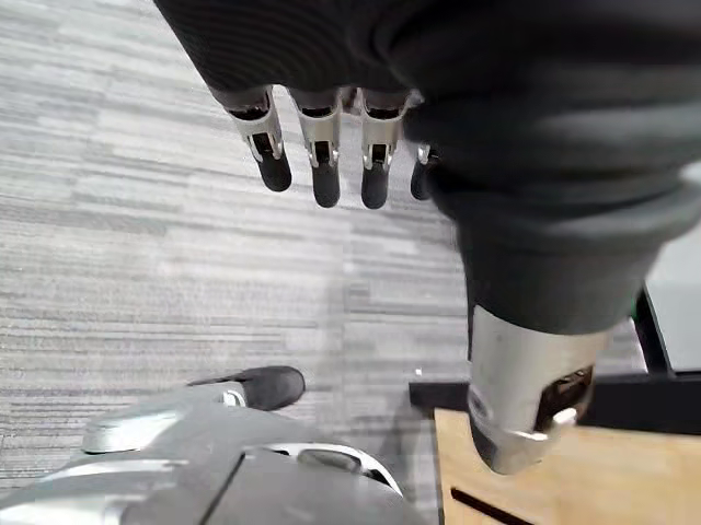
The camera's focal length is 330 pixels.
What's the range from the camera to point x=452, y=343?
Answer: 68.2 cm
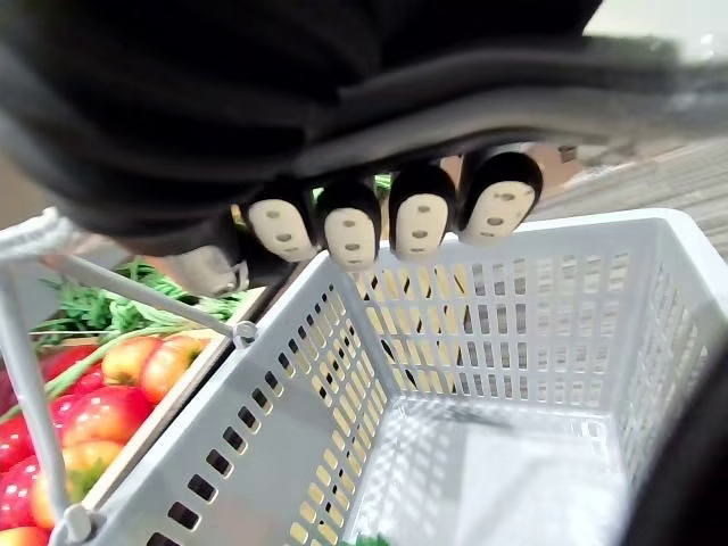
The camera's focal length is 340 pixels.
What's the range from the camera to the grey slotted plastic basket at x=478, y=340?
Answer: 30.2 cm
